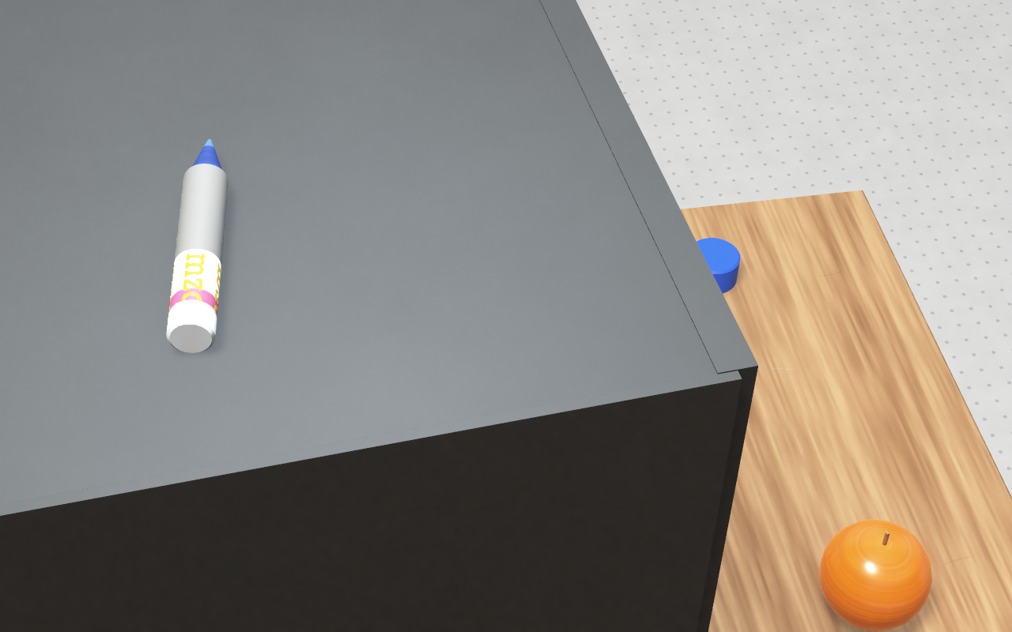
distance between the marker seen at <198, 255> and the spot at <730, 535> = 59 cm
the spot at <186, 495> range from camera = 51 cm
farthest of the spot at <932, 472> and the marker seen at <198, 255> = the spot at <932, 472>
the spot at <631, 483> depth (from camera) = 56 cm
deeper object, the spot at <606, 448> vs the spot at <866, 527> = the spot at <866, 527>
front-most of the spot at <730, 535>, the spot at <350, 159> = the spot at <350, 159>
